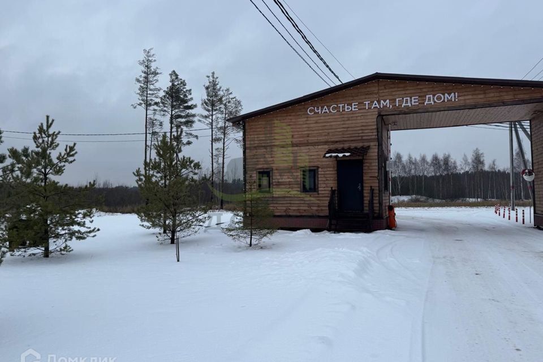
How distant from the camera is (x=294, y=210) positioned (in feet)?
44.1

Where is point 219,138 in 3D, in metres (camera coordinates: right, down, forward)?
(-5.18, -4.27, 32.84)

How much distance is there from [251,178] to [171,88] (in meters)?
21.6

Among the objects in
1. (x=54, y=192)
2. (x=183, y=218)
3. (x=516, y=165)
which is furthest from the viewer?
(x=516, y=165)

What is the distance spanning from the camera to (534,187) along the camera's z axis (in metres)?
14.0

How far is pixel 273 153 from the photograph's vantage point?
45.7 feet

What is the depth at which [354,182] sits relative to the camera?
504 inches

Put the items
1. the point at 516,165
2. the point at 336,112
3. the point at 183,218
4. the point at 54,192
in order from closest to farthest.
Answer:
the point at 54,192 < the point at 183,218 < the point at 336,112 < the point at 516,165

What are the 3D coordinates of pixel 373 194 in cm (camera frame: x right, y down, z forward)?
(381, 52, 1231)

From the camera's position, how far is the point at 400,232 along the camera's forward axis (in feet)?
39.9

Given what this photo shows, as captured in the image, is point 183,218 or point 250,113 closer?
point 183,218

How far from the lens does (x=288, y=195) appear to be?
1354cm

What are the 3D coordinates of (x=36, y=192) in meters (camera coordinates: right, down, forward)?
(-5.78, 0.27, 8.08)

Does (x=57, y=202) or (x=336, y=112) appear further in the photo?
(x=336, y=112)

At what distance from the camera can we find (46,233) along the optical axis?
8141 millimetres

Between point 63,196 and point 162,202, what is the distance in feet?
8.03

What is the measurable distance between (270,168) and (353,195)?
3.60 meters

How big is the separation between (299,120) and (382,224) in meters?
5.28

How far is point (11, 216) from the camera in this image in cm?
438

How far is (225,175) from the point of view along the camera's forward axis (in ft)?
126

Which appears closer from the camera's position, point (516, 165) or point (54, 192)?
point (54, 192)

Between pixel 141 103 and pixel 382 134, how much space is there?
24926 millimetres

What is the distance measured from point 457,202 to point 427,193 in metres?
23.2
